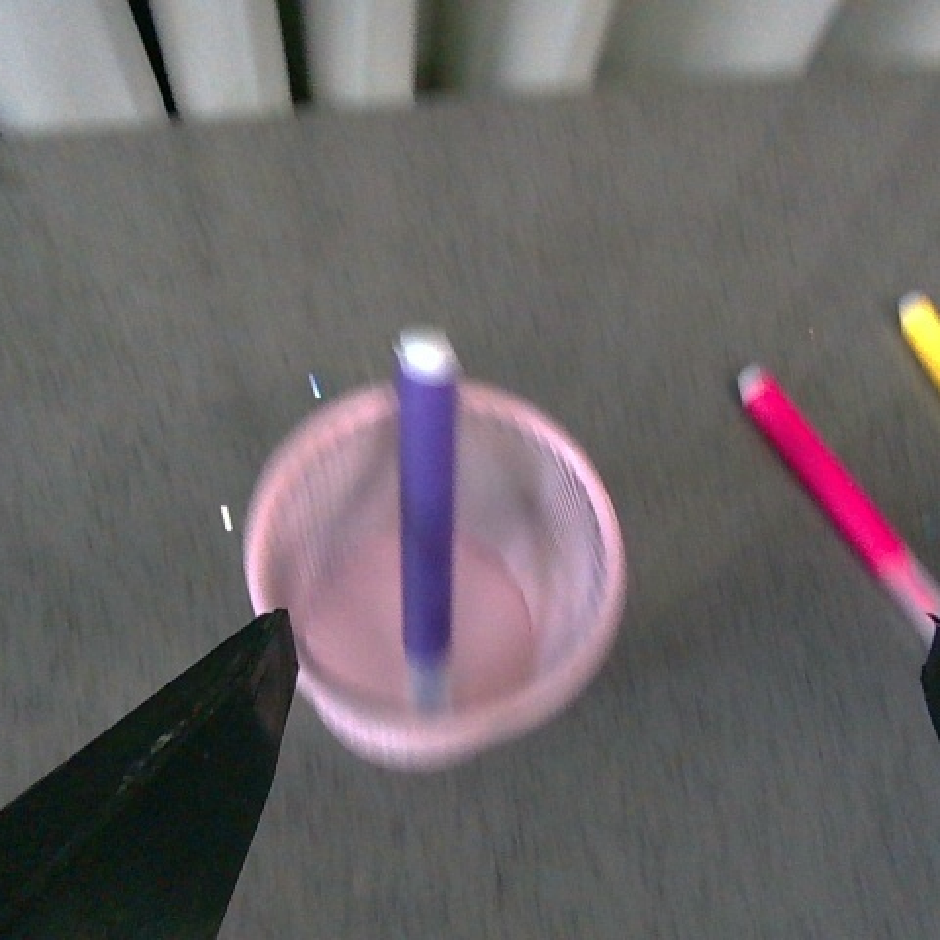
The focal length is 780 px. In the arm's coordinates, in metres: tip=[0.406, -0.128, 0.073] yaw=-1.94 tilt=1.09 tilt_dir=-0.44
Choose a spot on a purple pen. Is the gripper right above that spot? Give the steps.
Purple pen: pixel (425, 353)
Where the gripper would land: (477, 837)
Error right in the image ~ -0.028 m
Error up in the image ~ 0.090 m
Image right, in the arm's axes = (cos(yaw), sin(yaw)) = (cos(-1.94), sin(-1.94)) = (-0.361, -0.933)
Image up, in the arm's axes = (-sin(yaw), cos(yaw)) = (0.933, -0.361)
Move = error right * image right + error up * image up = -0.028 * (-0.361, -0.933) + 0.090 * (0.933, -0.361) = (0.094, -0.006) m
New position = tip + move = (0.406, -0.128) + (0.094, -0.006) = (0.500, -0.134) m
Length of the move = sqrt(0.094**2 + (-0.006)**2) = 0.094 m
Lined up (within 0.02 m)? 0.094 >= 0.02, so no
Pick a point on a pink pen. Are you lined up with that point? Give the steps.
Pink pen: pixel (856, 517)
Where the gripper would land: (477, 837)
Error right in the image ~ 0.153 m
Error up in the image ~ 0.126 m
Image right, in the arm's axes = (cos(yaw), sin(yaw)) = (cos(-1.94), sin(-1.94)) = (-0.361, -0.933)
Image up, in the arm's axes = (-sin(yaw), cos(yaw)) = (0.933, -0.361)
Move = error right * image right + error up * image up = 0.153 * (-0.361, -0.933) + 0.126 * (0.933, -0.361) = (0.062, -0.188) m
New position = tip + move = (0.406, -0.128) + (0.062, -0.188) = (0.468, -0.316) m
Length of the move = sqrt(0.062**2 + (-0.188)**2) = 0.198 m
Lined up (within 0.02 m)? 0.198 >= 0.02, so no
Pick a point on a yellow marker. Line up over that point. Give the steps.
Yellow marker: pixel (939, 353)
Where the gripper would land: (477, 837)
Error right in the image ~ 0.213 m
Error up in the image ~ 0.219 m
Image right, in the arm's axes = (cos(yaw), sin(yaw)) = (cos(-1.94), sin(-1.94)) = (-0.361, -0.933)
Image up, in the arm's axes = (-sin(yaw), cos(yaw)) = (0.933, -0.361)
Move = error right * image right + error up * image up = 0.213 * (-0.361, -0.933) + 0.219 * (0.933, -0.361) = (0.127, -0.278) m
New position = tip + move = (0.406, -0.128) + (0.127, -0.278) = (0.533, -0.406) m
Length of the move = sqrt(0.127**2 + (-0.278)**2) = 0.306 m
Lined up before the move (within 0.02 m)? 0.306 >= 0.02, so no
